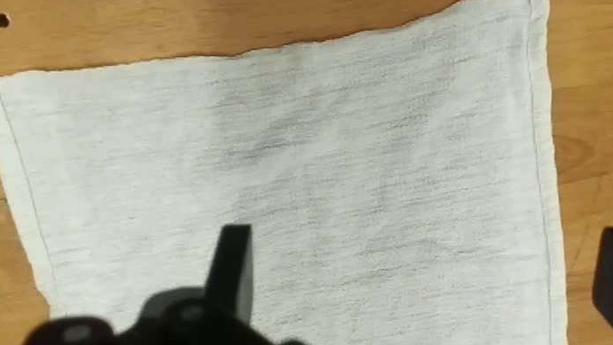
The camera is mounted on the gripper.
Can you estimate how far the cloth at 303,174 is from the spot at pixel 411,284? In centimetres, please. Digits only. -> 13
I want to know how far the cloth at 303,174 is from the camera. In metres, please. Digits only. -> 0.47
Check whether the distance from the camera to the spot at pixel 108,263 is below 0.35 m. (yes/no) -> no
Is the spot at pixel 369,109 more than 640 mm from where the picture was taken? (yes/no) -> no
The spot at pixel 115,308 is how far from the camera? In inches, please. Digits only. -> 19
